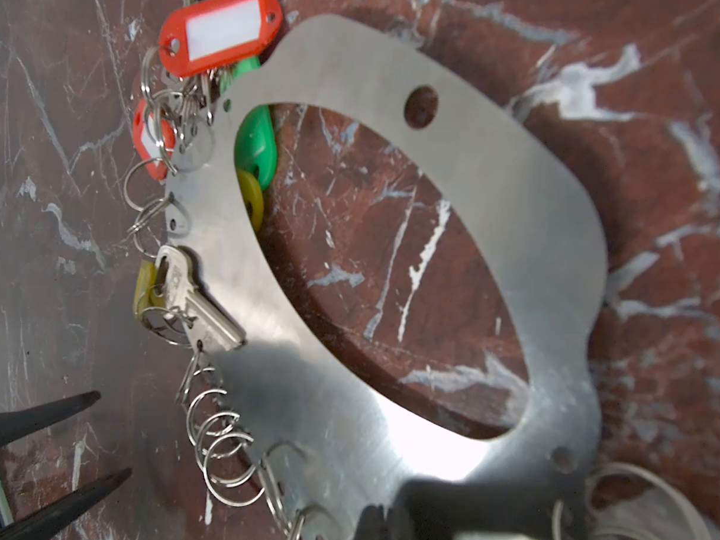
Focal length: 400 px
**Set the gripper width for the tag near (x=214, y=32): how wide is it? Roughly is fine. Say it as you would aloud.**
One inch

